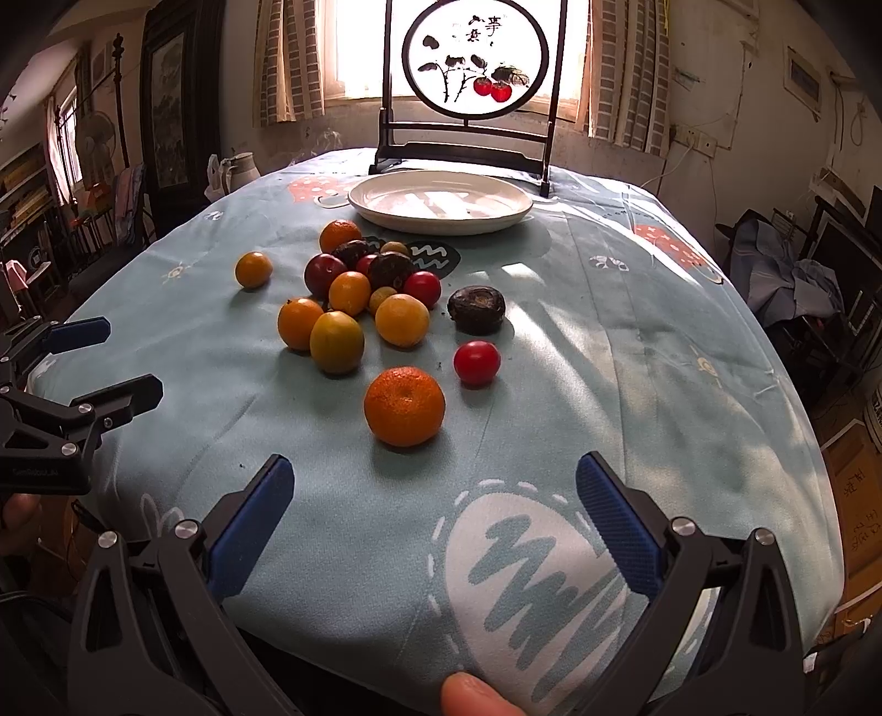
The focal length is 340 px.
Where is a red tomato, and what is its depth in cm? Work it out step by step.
Position in the image: (476, 359)
Opposite edges: (453, 362), (500, 362)
Size in the image = 500 - 453 = 47 px
Real size ≈ 3.0 cm
Depth = focal length · real size / size in the image = 340 · 3.0 / 47 = 21.7 cm
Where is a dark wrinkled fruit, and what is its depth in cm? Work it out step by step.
Position in the image: (476, 309)
Opposite edges: (447, 310), (504, 310)
Size in the image = 504 - 447 = 57 px
Real size ≈ 4.4 cm
Depth = focal length · real size / size in the image = 340 · 4.4 / 57 = 26.2 cm
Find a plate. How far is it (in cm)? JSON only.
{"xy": [418, 200], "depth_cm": 47.2}
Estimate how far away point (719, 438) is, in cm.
17.6
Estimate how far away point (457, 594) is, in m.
0.117
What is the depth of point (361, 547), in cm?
13.4
